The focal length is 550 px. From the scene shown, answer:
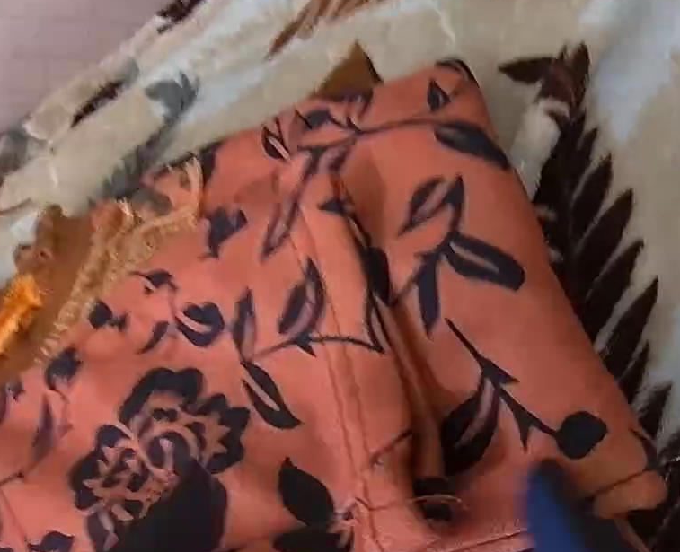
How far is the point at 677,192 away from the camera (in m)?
0.150

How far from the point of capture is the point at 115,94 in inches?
14.45

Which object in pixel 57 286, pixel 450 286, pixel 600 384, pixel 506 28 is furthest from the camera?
pixel 57 286

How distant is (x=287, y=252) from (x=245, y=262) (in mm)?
19

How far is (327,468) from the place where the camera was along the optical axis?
139 mm

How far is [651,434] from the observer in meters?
0.121

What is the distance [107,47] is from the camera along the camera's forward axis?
39.5 centimetres

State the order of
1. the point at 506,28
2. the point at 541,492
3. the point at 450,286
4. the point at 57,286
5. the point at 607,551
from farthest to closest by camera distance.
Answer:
the point at 57,286 > the point at 506,28 > the point at 450,286 > the point at 541,492 > the point at 607,551

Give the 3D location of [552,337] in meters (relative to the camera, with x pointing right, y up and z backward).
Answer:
(0.052, -0.015, -0.127)

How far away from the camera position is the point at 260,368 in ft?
0.543

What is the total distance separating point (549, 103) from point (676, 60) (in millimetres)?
61

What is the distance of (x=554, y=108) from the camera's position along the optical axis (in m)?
0.176

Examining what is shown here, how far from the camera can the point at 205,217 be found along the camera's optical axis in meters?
0.235

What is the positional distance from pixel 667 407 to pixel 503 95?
0.132 m

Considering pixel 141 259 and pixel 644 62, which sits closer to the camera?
pixel 644 62

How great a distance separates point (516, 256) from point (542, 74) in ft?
0.316

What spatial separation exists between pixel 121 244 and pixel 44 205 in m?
0.128

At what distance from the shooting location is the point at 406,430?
0.432ft

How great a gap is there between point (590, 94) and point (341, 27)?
0.147 meters

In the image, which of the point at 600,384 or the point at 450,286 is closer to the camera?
the point at 600,384

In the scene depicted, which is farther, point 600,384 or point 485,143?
point 485,143

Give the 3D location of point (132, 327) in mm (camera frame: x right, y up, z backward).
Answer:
(-82, -19, -206)

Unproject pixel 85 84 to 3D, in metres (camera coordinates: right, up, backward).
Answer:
(-0.209, 0.159, -0.400)
